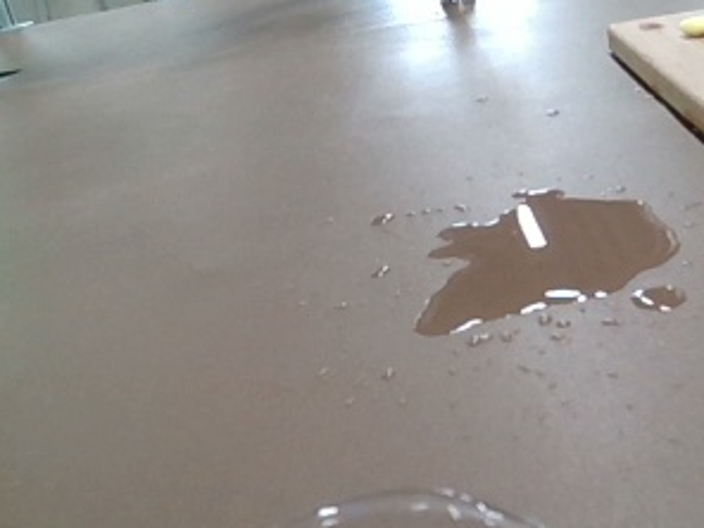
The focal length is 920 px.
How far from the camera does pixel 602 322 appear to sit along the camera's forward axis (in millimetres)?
289

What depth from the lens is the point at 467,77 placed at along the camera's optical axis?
2.135 ft

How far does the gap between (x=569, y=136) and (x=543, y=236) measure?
133mm

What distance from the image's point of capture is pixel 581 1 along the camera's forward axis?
850 mm

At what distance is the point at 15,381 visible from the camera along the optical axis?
34.1 cm

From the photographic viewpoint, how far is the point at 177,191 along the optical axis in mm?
531

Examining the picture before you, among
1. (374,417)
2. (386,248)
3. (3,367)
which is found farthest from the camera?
(386,248)

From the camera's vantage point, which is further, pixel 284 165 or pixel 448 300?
pixel 284 165

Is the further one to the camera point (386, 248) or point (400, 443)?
point (386, 248)

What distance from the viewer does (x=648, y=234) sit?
34.5cm

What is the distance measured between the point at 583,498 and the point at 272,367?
127 mm

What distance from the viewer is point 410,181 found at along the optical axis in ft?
1.509

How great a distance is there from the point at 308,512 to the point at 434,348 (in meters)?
0.084

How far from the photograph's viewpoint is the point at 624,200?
0.381m

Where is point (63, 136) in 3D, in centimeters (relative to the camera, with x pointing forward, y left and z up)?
(73.5, 21.9, 9.6)

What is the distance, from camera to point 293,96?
70.2 centimetres

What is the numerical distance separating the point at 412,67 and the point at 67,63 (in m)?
0.566

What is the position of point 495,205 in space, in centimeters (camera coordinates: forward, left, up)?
(40.6, -6.4, 2.5)

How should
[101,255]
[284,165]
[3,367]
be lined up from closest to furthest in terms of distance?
[3,367] → [101,255] → [284,165]

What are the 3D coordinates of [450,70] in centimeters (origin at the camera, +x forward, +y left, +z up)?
(68.6, -7.4, 14.2)

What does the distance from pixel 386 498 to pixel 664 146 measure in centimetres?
27.3

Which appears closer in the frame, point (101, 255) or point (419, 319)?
point (419, 319)

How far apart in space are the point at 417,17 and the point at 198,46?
259mm
